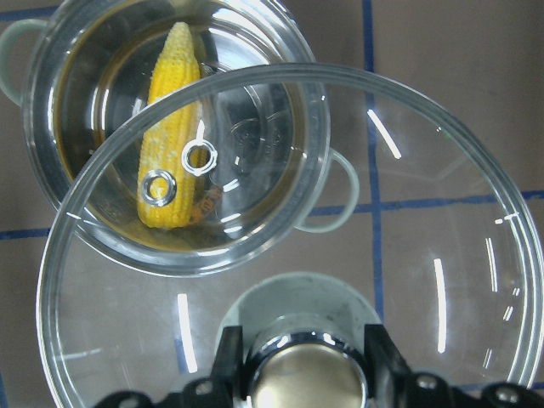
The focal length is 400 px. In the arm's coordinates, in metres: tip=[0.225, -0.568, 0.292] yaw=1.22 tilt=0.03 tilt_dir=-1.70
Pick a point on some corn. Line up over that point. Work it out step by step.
Corn: pixel (176, 70)
Going straight down, the gripper lands at: (302, 346)
Gap right in the picture ≈ -0.099 m
Gap up in the picture ≈ 0.152 m
Picture right, in the arm's axes = (cos(yaw), sin(yaw)) = (cos(1.22), sin(1.22)) = (0.344, 0.939)
Picture up, in the arm's axes = (-sin(yaw), cos(yaw)) = (-0.939, 0.344)
Move = gap right * picture right + gap up * picture up = -0.099 * (0.344, 0.939) + 0.152 * (-0.939, 0.344) = (-0.177, -0.041) m
Target = tip + move = (0.225, -0.568) + (-0.177, -0.041) = (0.048, -0.609) m
Length of the move = sqrt((-0.177)^2 + (-0.041)^2) = 0.182 m
Lined up already (within 0.02 m)? 0.182 >= 0.02, so no
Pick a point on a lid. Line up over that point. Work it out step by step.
Lid: pixel (435, 257)
Going straight down, the gripper lands at: (302, 346)
Gap right in the picture ≈ 0.164 m
Gap up in the picture ≈ -0.041 m, after correcting for the viewing angle (in raw pixels, the point is above the landing spot)
Picture right, in the arm's axes = (cos(yaw), sin(yaw)) = (cos(1.22), sin(1.22)) = (0.344, 0.939)
Picture up, in the arm's axes = (-sin(yaw), cos(yaw)) = (-0.939, 0.344)
Move = gap right * picture right + gap up * picture up = 0.164 * (0.344, 0.939) + (-0.041) * (-0.939, 0.344) = (0.095, 0.140) m
Target = tip + move = (0.225, -0.568) + (0.095, 0.140) = (0.320, -0.428) m
Length of the move = sqrt(0.095^2 + 0.140^2) = 0.169 m
Lined up already (within 0.02 m)? 0.169 >= 0.02, so no
